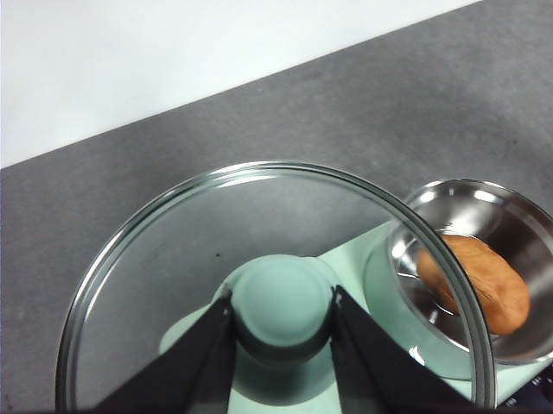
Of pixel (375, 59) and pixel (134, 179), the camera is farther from pixel (375, 59).
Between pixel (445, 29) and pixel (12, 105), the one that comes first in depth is pixel (12, 105).
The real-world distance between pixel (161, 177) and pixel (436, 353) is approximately 370 mm.
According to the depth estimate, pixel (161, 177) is 501 mm from the camera.
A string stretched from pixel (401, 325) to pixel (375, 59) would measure 474 mm.
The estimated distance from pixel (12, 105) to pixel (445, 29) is 674 mm.
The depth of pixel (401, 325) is 320 mm.
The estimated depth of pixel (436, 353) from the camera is 305 mm.
